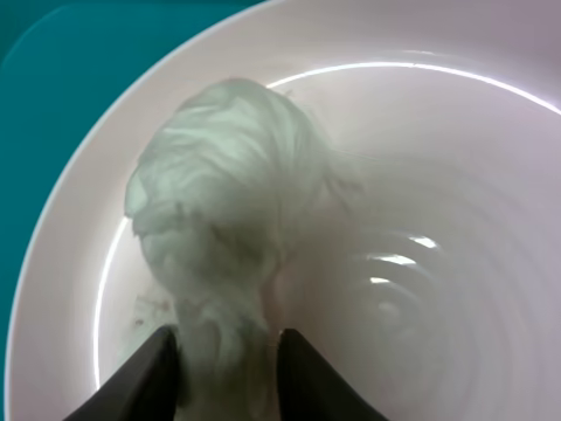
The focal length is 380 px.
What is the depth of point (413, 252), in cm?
9.5
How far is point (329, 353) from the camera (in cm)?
9.5
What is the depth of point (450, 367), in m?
0.088
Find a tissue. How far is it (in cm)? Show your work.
Pixel: (219, 200)
Edges: (181, 362), (261, 86)
Apparent span = sqrt((261 - 181)^2 + (362 - 86)^2) = 287 px
True span: about 7.5 cm
Depth = focal length * true span / apparent span = 380 * 7.5 / 287 = 9.9 cm
